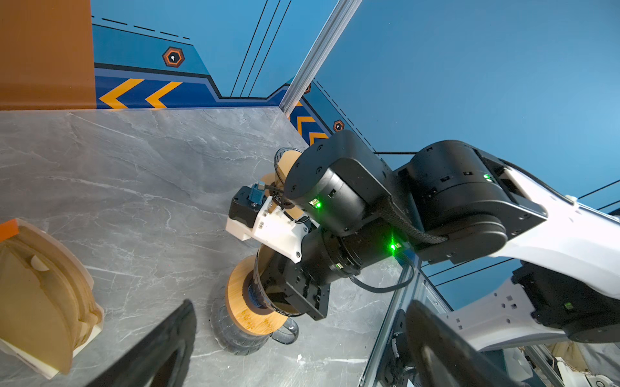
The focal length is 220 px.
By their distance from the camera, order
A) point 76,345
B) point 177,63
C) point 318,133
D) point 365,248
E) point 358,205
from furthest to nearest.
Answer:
1. point 318,133
2. point 177,63
3. point 76,345
4. point 365,248
5. point 358,205

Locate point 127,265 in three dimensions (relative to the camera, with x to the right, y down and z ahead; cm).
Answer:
(-26.1, 10.7, 32.5)

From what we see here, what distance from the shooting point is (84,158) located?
37.0 cm

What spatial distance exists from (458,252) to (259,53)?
661 millimetres

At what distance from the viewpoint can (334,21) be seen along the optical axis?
0.689 m

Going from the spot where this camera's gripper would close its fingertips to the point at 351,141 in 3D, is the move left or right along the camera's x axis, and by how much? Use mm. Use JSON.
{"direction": "right", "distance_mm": 37}

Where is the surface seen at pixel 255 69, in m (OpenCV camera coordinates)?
(-0.140, -0.339, 0.657)

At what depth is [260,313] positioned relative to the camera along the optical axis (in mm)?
288

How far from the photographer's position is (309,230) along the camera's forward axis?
0.276m

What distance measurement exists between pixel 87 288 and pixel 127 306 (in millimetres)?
75

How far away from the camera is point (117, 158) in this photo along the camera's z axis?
401mm

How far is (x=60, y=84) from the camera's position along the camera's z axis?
1.256 feet

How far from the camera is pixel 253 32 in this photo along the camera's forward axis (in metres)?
0.558

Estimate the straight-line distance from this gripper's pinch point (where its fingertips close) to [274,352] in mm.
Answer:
353

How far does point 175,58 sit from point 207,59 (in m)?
0.077

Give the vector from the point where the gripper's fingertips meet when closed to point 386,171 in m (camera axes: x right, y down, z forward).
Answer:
(0.070, -0.065, 0.085)

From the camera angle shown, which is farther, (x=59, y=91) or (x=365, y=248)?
(x=59, y=91)

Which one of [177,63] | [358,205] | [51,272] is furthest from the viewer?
[177,63]

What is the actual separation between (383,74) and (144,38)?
61.7 cm

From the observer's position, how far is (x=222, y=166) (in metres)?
0.528

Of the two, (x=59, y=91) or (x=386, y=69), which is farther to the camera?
(x=386, y=69)

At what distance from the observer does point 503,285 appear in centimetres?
32.6

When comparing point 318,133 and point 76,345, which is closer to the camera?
point 76,345

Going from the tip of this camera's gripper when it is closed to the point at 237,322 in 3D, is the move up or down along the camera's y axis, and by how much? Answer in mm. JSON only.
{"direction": "down", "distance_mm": 103}

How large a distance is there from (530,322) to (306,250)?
318mm

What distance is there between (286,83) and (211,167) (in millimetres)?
469

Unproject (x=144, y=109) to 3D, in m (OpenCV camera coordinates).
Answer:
(-0.361, -0.172, 0.497)
